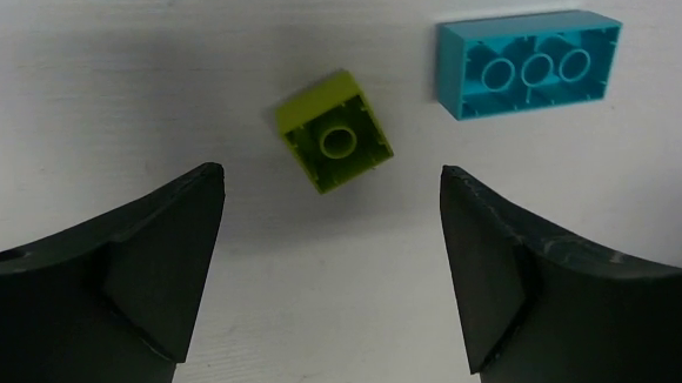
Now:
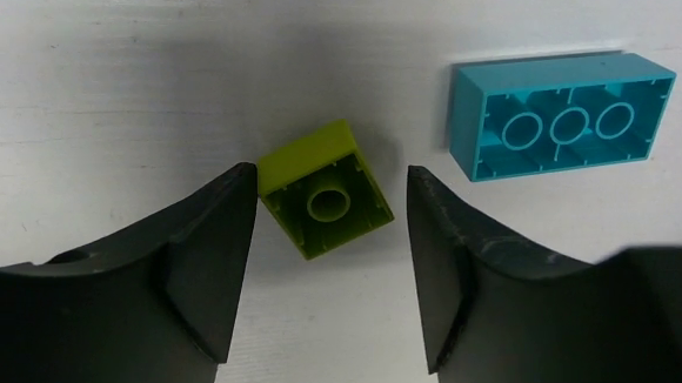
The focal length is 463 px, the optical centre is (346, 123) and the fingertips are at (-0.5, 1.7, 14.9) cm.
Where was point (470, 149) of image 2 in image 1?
[455, 92]
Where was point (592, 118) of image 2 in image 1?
[555, 63]
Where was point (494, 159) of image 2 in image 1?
[475, 100]
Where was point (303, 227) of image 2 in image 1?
[316, 163]
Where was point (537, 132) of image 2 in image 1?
[511, 75]
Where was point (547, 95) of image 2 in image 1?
[517, 43]
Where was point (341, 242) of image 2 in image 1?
[350, 177]
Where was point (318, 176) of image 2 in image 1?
[329, 117]
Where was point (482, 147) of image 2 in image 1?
[465, 89]
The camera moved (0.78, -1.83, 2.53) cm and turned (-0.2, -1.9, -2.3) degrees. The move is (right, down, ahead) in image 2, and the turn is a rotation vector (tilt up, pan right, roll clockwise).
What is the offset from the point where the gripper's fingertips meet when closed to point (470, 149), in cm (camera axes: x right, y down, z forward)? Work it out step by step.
Same point in image 1: (455, 92)
Lens distortion: small
With the camera's turn undone = (455, 92) rotated by (0.2, 1.9, 2.3) degrees = (473, 95)
Parallax in y = 95 - 149 = -54 px
Pixels from centre = 95 - 123 = -28 px
Depth = (focal length * move down - pixels from centre * move ahead) / parallax = (463 * (-1.83) - (-28) * 2.53) / (-54) = (-847.29 - (-70.84)) / (-54) = -776.45 / (-54) = 14.4 cm
Right of the camera = (x - centre x) * depth / focal length = (470 - 346) * 14.4 / 463 = 3.9 cm
Down from the camera = (y - centre y) * depth / focal length = (149 - 123) * 14.4 / 463 = 0.8 cm
From the fingertips = (right, down, depth) - fingertips = (3.9, 0.8, 14.4) - (-0.5, 1.7, 14.9) = (4.4, -0.9, -0.5) cm
Between the fingers? maybe
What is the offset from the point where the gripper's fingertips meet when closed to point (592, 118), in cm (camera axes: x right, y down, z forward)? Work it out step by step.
Same point in image 1: (555, 63)
Lens distortion: small
With the camera's turn undone = (555, 63) rotated by (0.2, 1.9, 2.3) degrees = (576, 69)
Parallax in y = 69 - 118 = -49 px
Pixels from centre = 69 - 123 = -54 px
Depth = (focal length * move down - pixels from centre * move ahead) / parallax = (463 * (-1.83) - (-54) * 2.53) / (-49) = (-847.29 - (-136.62)) / (-49) = -710.67 / (-49) = 14.5 cm
Right of the camera = (x - centre x) * depth / focal length = (592 - 346) * 14.5 / 463 = 7.7 cm
Down from the camera = (y - centre y) * depth / focal length = (118 - 123) * 14.5 / 463 = -0.2 cm
From the fingertips = (right, down, depth) - fingertips = (7.7, -0.2, 14.5) - (-0.5, 1.7, 14.9) = (8.2, -1.9, -0.4) cm
Between the fingers? no
